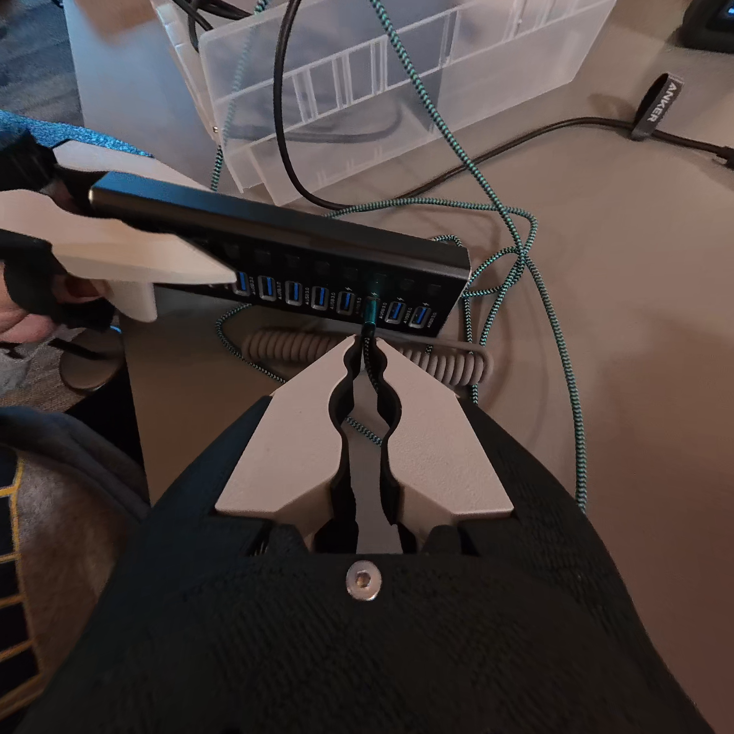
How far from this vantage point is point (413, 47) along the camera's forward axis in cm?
17.5

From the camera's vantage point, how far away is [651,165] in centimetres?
22.0

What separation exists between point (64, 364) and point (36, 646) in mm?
1144

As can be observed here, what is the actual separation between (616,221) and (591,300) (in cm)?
6.7

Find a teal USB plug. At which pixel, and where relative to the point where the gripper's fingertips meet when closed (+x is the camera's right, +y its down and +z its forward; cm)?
[373,307], offset (0.4, -1.6, 0.0)

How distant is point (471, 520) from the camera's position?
0.063 metres

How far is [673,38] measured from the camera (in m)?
0.263

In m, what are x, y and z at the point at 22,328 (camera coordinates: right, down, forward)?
(-0.196, -0.022, 0.176)

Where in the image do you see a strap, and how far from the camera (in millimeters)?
(655,103), 214 millimeters

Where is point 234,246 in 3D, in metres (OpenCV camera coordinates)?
(-0.059, -0.054, 0.137)

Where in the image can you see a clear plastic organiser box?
[397, 79]

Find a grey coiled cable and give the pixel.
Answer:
[436,359]

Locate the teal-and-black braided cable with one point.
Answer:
(520, 246)

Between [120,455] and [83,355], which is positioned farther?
[83,355]

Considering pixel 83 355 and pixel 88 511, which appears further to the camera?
pixel 83 355

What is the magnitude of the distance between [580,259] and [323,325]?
17.1 centimetres

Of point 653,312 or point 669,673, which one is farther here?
point 653,312

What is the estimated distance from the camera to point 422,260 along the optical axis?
141 millimetres

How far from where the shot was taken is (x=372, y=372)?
13.2 centimetres

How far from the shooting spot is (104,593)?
0.052 metres

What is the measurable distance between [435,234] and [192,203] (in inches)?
5.87

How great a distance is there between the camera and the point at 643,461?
158 mm
